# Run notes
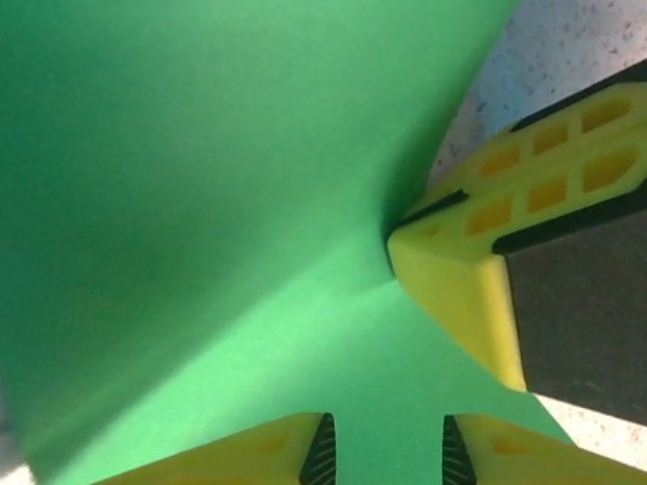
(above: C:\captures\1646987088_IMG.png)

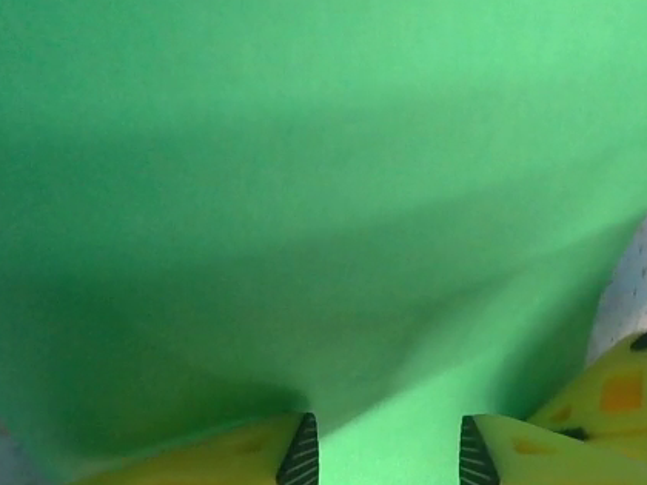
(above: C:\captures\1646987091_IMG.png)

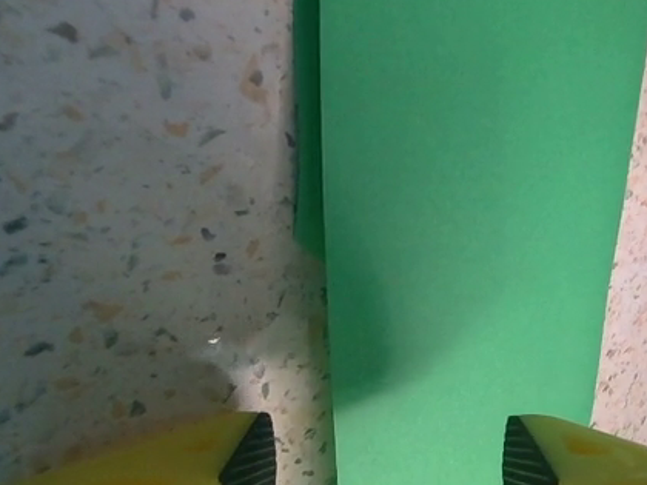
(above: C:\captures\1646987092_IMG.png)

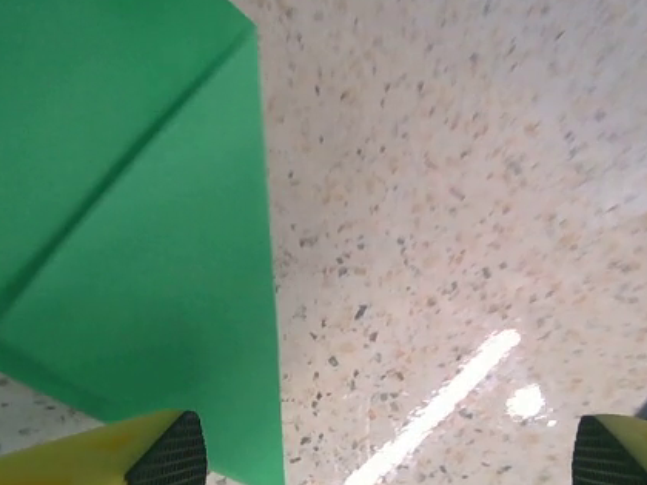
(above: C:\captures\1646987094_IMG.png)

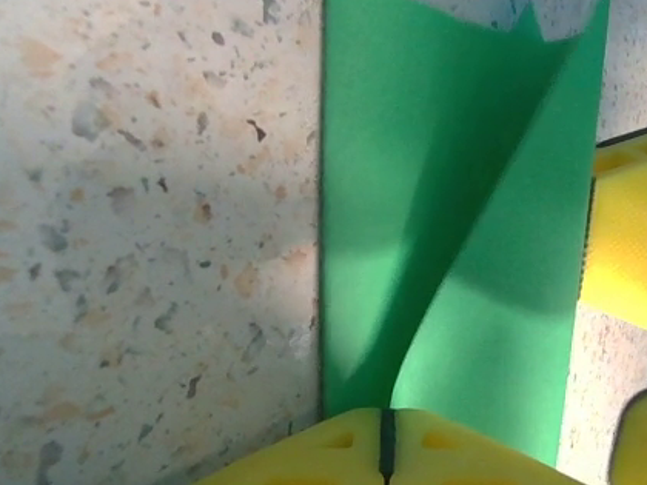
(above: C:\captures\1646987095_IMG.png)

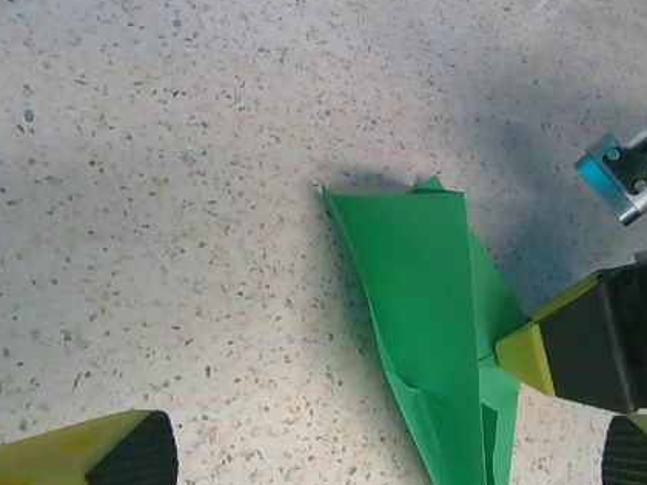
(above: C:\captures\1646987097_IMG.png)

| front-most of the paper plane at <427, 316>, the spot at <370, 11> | the paper plane at <427, 316> |
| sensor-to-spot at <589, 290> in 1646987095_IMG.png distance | 13 centimetres |
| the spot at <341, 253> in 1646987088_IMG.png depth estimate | 13 centimetres |
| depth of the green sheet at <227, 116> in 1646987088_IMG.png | 11 centimetres |
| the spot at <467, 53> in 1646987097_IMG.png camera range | 39 centimetres |
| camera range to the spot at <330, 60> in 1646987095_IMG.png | 8 centimetres |
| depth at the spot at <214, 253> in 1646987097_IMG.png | 27 centimetres |
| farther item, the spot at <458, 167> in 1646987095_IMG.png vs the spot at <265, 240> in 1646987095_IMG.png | the spot at <458, 167> in 1646987095_IMG.png |
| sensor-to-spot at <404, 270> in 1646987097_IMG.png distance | 27 centimetres |
